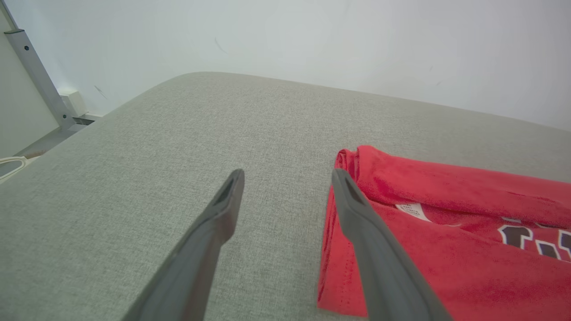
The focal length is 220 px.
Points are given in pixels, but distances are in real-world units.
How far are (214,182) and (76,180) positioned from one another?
0.446 feet

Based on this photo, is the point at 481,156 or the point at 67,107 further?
the point at 67,107

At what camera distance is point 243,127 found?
0.875 feet

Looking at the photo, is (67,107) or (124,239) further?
(67,107)

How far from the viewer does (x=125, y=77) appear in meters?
0.659

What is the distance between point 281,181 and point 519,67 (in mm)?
675

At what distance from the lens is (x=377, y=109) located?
0.334m

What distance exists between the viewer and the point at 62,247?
157 mm

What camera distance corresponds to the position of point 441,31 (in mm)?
470

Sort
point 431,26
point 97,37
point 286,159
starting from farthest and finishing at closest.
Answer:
point 97,37 > point 431,26 > point 286,159

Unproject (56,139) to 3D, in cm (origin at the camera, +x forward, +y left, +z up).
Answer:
(64.5, 72.2, 9.7)

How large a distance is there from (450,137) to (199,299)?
0.339 meters

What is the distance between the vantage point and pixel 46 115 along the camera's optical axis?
0.628m

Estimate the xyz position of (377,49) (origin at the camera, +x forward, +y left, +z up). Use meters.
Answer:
(0.513, -0.222, 0.294)

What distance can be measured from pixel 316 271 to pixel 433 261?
88 millimetres

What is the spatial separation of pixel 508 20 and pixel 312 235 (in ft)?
2.153

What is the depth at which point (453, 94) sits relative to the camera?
54.3 cm

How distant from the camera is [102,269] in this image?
14.8cm

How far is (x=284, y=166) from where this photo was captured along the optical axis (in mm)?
219

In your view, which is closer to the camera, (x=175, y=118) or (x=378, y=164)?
(x=378, y=164)

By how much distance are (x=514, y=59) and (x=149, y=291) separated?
0.767 m

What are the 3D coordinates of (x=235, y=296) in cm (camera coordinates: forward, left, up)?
(14.2, 3.3, -8.4)

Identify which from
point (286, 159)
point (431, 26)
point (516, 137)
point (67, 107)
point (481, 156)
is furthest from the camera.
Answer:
point (67, 107)
